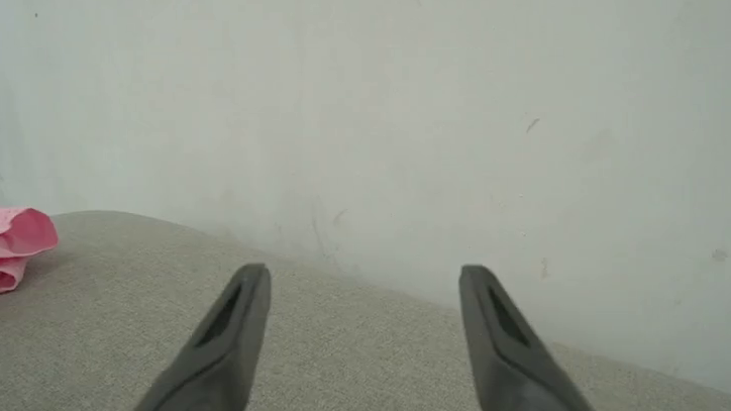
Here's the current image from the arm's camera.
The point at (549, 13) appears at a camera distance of 14.2 inches.
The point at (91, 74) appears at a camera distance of 27.4 inches.
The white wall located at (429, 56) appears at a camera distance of 16.6 inches.
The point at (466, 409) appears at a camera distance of 10.3 inches.
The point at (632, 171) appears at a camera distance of 14.4 inches.
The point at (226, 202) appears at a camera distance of 25.0 inches.
